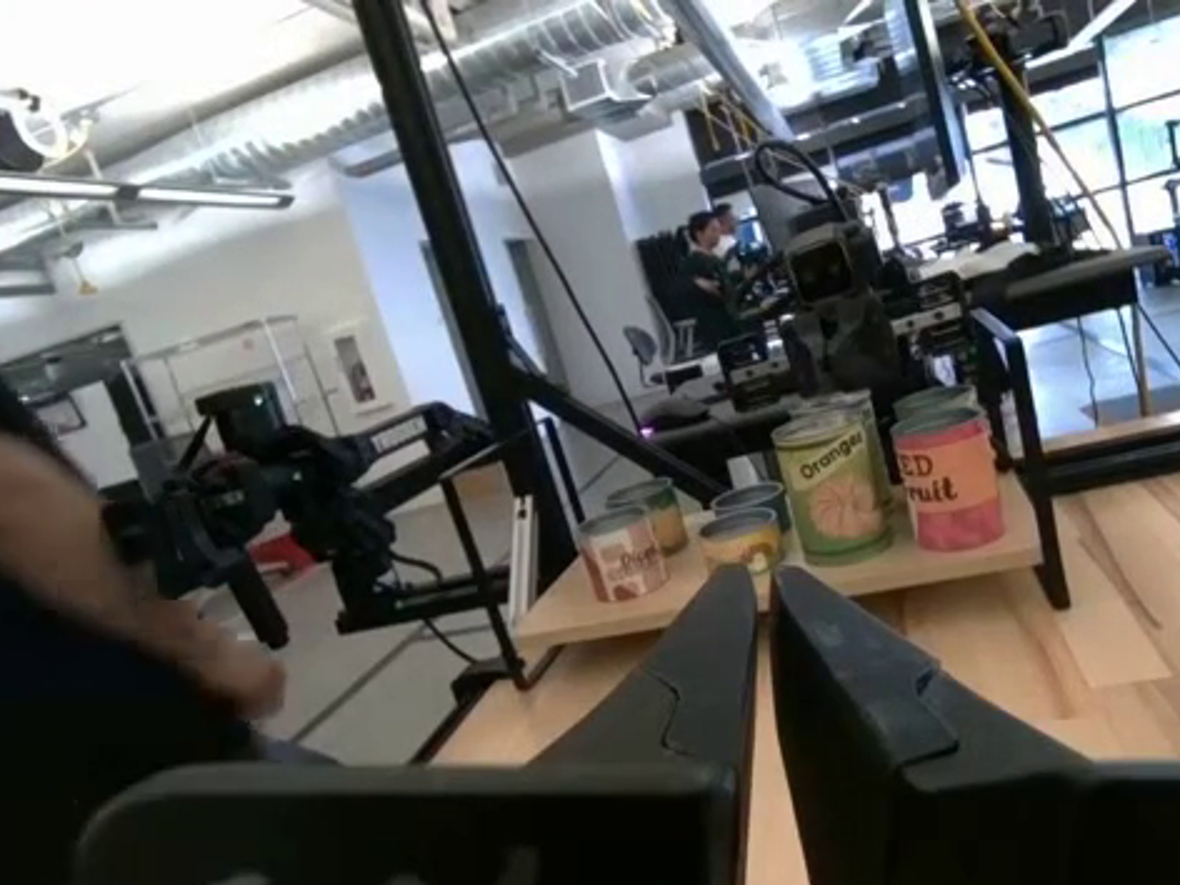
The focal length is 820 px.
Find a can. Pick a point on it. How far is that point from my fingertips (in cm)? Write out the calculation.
Where the fingertips would meet: at (768, 596), depth ≈ 10.9 cm
Can: at (938, 438), depth ≈ 53.4 cm
Ahead = object depth − fingertip depth = 53.4 − 10.9 = 42.5 cm
Right of the fingertips ≈ 15.3 cm
Down from the fingertips ≈ -3.1 cm
Total distance = √(ahead² + right² + down²) = √(42.5² + 15.3² + (-3.1)²) = 45.3 cm
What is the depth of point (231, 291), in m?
5.22
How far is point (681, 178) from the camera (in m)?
5.55
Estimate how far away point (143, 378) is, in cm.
526.6
